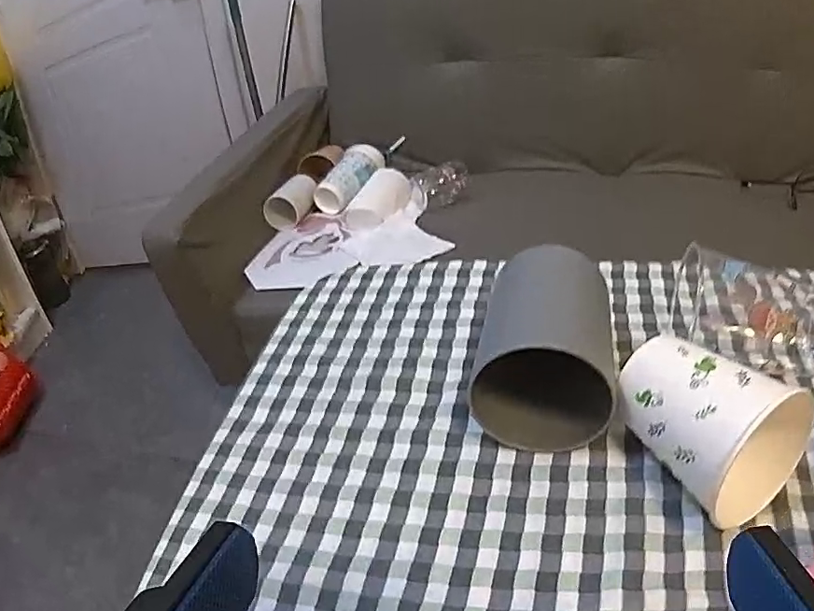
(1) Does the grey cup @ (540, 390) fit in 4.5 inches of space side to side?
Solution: yes
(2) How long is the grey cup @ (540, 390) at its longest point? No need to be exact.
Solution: My estimate is 4 inches.
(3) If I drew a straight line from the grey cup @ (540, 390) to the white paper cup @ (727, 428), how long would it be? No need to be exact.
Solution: They're about 5 inches apart.
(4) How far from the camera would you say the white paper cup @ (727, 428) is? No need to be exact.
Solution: Around 9 inches.
